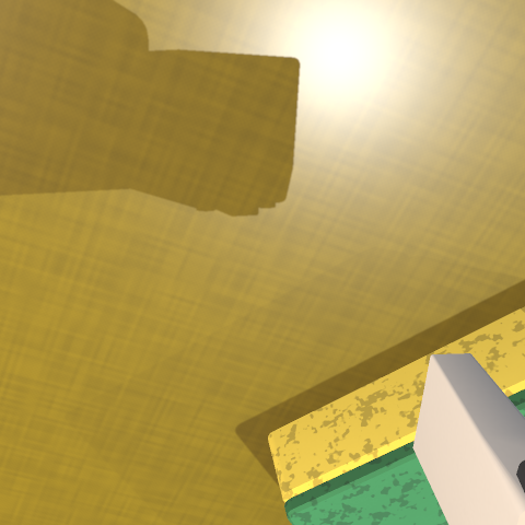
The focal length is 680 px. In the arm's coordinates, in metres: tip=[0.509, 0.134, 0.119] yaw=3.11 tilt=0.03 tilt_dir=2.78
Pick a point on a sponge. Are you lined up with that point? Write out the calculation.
Sponge: at (377, 420)
Going straight down, the gripper lands at: (158, 226)
Error right in the picture ≈ 0.065 m
Error up in the picture ≈ -0.062 m
Picture right, in the arm's axes = (cos(yaw), sin(yaw)) = (cos(3.11), sin(3.11)) = (-1.000, 0.032)
Picture up, in the arm's axes = (-sin(yaw), cos(yaw)) = (-0.032, -1.000)
Move = error right × picture right + error up × picture up = 0.065 × (-1.000, 0.032) + (-0.062) × (-0.032, -1.000) = (-0.063, 0.064) m
Target = tip + move = (0.509, 0.134) + (-0.063, 0.064) = (0.446, 0.198) m
Length of the move = √((-0.063)² + 0.064²) = 0.090 m
Lined up (within 0.02 m)? 0.090 ≥ 0.02, so no
